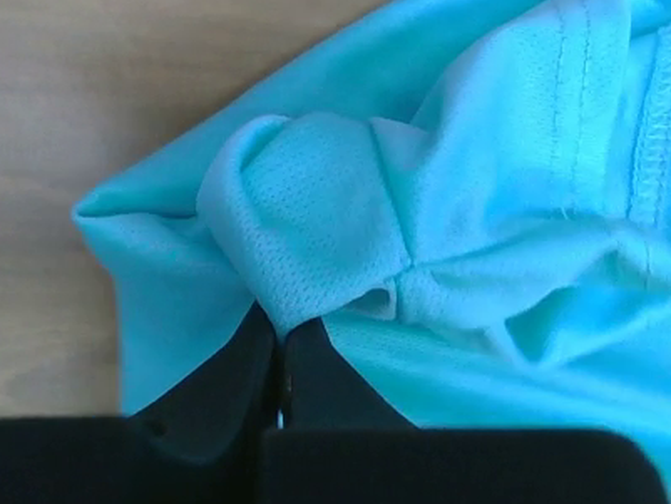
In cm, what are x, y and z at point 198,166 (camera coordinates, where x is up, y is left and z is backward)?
(2.3, 3.6, -17.1)

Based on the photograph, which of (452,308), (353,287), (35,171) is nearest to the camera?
(353,287)

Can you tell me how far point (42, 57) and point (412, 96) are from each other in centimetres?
10.3

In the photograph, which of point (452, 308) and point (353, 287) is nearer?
point (353, 287)

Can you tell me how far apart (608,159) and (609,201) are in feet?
0.039

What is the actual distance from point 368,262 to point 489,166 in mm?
45

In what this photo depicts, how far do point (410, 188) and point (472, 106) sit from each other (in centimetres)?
2.8

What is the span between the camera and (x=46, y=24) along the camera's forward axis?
0.168 metres

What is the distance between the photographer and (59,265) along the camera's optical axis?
0.182 metres

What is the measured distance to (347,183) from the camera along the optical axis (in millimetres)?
145

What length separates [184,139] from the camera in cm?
17.6

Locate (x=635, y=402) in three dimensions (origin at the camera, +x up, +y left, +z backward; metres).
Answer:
(-0.048, -0.096, -0.215)

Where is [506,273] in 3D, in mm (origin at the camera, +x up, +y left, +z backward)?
(-5, -41, -159)

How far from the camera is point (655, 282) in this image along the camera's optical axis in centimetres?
18.2

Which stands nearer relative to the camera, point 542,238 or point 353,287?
point 353,287

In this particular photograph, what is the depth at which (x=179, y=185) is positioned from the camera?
0.171 m

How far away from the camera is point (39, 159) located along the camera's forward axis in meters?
0.175

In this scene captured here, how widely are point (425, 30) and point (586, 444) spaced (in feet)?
0.566

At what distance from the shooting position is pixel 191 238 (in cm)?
16.3

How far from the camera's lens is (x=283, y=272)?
132 millimetres

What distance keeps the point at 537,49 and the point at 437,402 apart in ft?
0.320

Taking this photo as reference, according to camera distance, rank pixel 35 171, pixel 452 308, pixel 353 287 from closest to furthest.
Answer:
1. pixel 353 287
2. pixel 452 308
3. pixel 35 171
